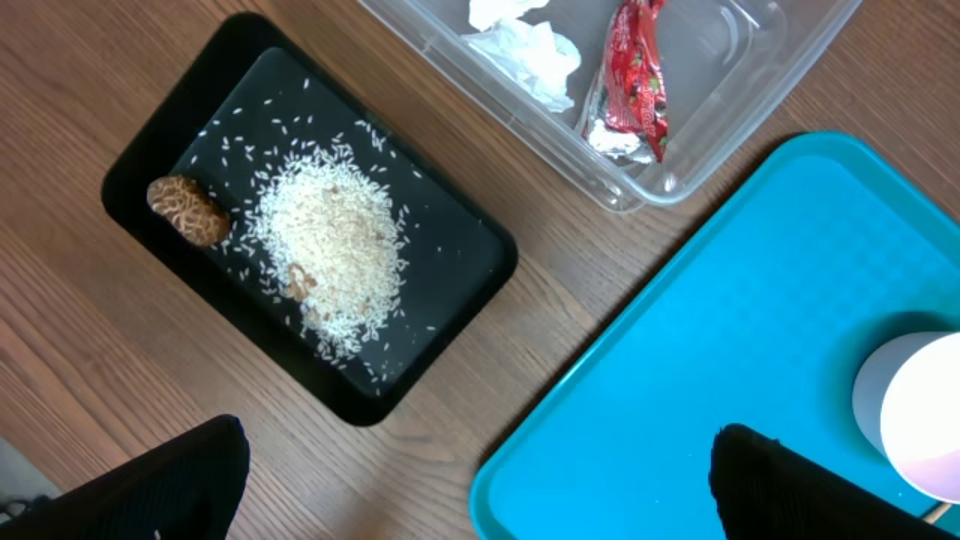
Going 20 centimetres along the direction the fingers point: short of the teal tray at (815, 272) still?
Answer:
Yes
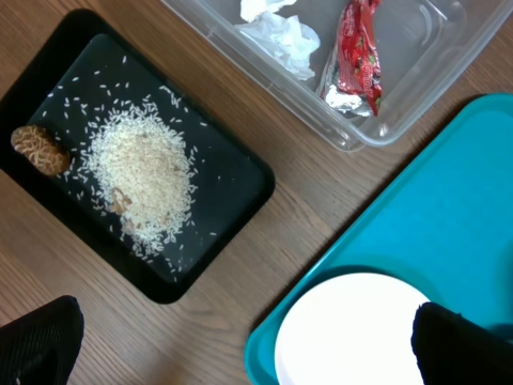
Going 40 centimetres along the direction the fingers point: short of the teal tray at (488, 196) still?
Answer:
No
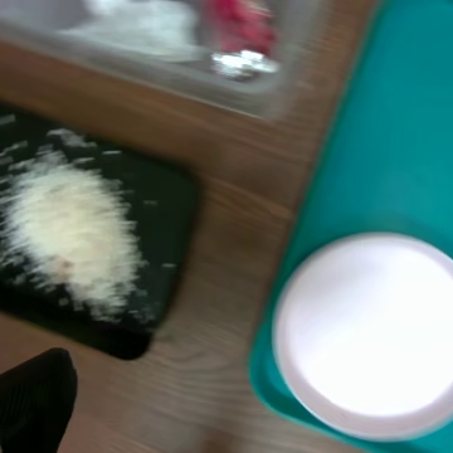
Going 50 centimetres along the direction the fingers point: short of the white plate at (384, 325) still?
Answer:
No
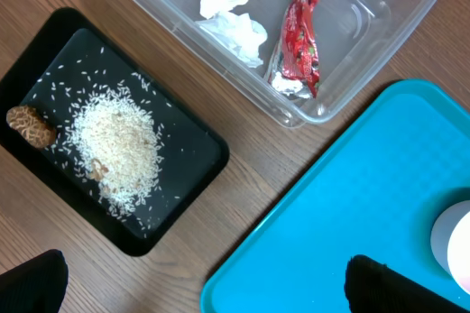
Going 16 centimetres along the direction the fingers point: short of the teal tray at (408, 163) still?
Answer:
Yes
